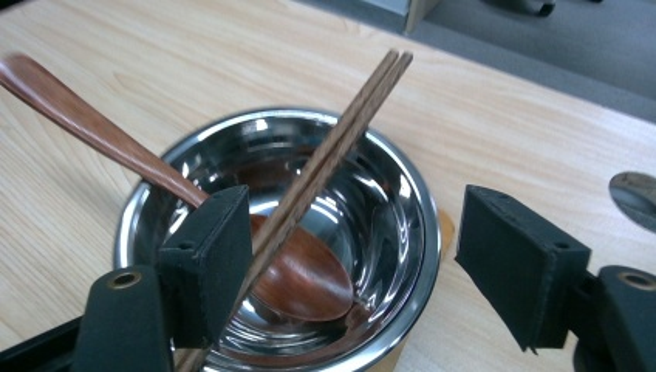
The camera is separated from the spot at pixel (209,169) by 0.173 metres.
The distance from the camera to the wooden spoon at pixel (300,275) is 0.158 metres.
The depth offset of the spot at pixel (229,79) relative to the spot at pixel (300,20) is -0.054 metres.
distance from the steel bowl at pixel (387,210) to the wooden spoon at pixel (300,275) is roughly 0.052 metres
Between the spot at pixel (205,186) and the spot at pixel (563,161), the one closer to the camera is the spot at pixel (205,186).
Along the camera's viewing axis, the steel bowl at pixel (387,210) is 0.165 metres out.
